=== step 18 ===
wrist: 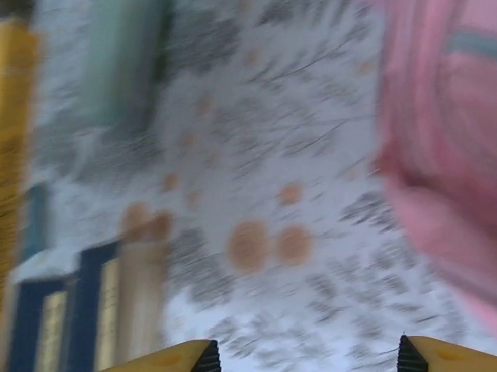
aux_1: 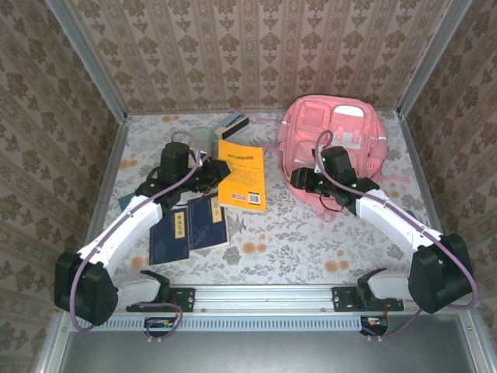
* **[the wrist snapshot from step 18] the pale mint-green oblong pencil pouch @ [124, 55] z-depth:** 37.1 centimetres
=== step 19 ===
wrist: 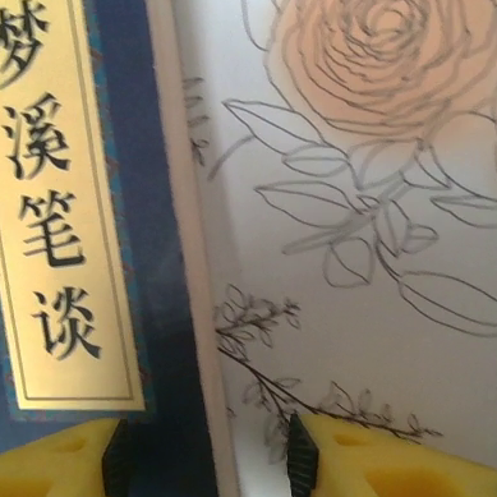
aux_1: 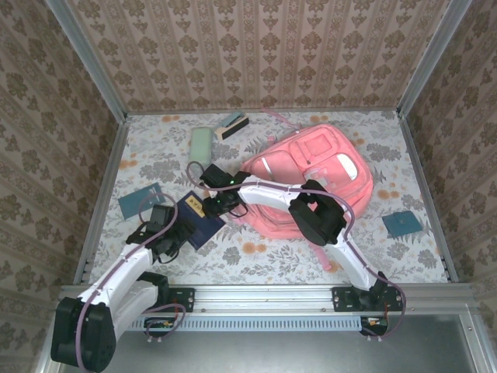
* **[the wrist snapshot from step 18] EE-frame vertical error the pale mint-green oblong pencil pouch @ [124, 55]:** up 4.4 centimetres
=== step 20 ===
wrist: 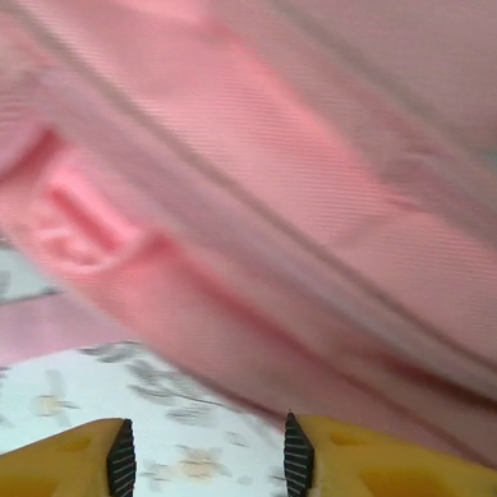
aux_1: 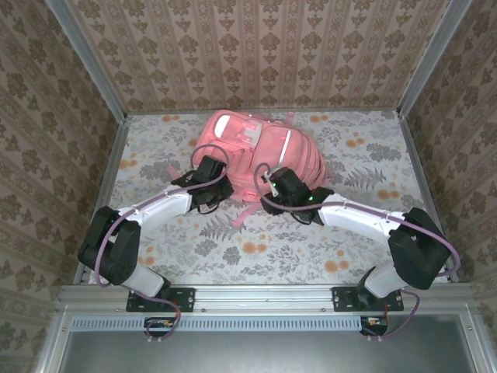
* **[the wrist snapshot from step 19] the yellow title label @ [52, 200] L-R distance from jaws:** left 3.0 centimetres
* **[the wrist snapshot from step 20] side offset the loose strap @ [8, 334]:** left 8.0 centimetres
